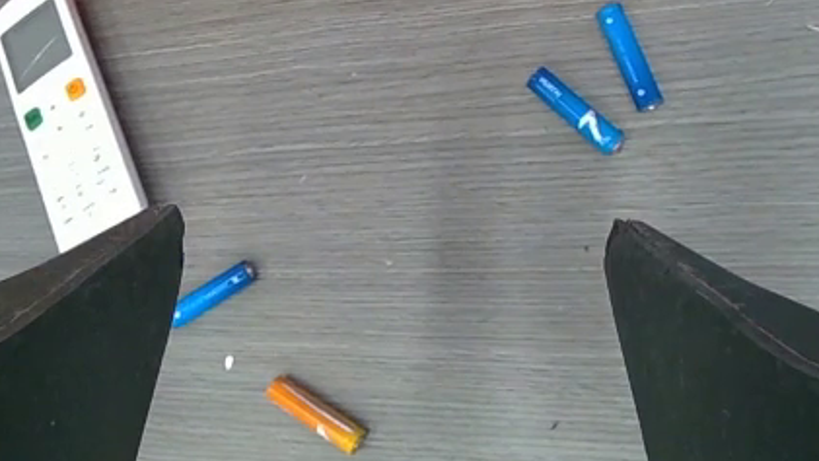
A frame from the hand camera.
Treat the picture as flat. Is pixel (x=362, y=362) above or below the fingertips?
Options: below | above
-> below
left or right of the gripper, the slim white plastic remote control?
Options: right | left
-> left
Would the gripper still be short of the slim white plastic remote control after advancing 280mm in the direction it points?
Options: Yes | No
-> No
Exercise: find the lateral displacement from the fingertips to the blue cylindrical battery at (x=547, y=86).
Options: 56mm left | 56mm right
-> 56mm right
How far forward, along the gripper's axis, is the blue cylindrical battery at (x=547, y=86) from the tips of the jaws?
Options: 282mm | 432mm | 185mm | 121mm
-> 121mm
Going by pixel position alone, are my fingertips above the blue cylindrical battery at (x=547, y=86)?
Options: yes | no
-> no
